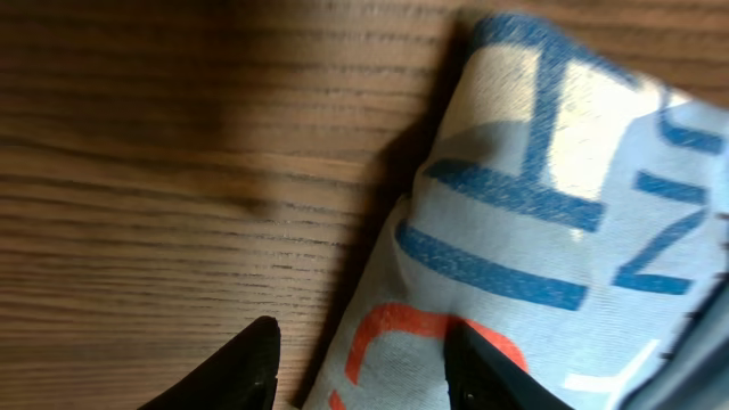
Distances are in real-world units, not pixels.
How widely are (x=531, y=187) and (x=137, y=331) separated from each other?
0.431 ft

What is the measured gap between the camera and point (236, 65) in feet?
0.300

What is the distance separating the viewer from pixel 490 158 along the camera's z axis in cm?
8.9

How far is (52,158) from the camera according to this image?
9.3 cm

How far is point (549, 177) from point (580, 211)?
0.046ft

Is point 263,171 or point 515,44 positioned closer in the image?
point 515,44

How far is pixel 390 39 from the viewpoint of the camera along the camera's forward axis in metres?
0.096

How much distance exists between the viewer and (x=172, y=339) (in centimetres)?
12.9

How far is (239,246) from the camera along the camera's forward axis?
0.116 metres

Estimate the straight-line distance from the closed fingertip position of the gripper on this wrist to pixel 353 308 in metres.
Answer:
0.024

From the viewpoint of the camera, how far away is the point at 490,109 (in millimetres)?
89

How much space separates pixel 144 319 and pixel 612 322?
14.7 centimetres

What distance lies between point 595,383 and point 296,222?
0.106 metres

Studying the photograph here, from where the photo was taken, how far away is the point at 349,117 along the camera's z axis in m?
0.104

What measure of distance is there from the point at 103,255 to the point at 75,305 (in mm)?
22

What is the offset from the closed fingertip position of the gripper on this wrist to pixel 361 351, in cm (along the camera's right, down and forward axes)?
(0.0, 1.2, 2.0)

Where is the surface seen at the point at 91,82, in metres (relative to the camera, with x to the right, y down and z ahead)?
(-0.065, -0.029, 0.087)

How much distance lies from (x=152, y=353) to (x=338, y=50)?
4.72 inches

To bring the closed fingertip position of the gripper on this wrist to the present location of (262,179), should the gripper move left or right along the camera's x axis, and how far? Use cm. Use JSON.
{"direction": "left", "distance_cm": 2.9}

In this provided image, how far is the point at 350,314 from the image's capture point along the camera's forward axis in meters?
0.120

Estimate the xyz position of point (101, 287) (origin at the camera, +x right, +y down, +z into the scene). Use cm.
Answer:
(-8.2, 2.5, 11.3)

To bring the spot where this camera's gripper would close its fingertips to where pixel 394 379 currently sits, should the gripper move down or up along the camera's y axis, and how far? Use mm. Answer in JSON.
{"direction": "down", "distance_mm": 19}

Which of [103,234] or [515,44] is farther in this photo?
[103,234]

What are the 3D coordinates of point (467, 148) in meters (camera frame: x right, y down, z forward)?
(0.025, -0.014, 0.092)
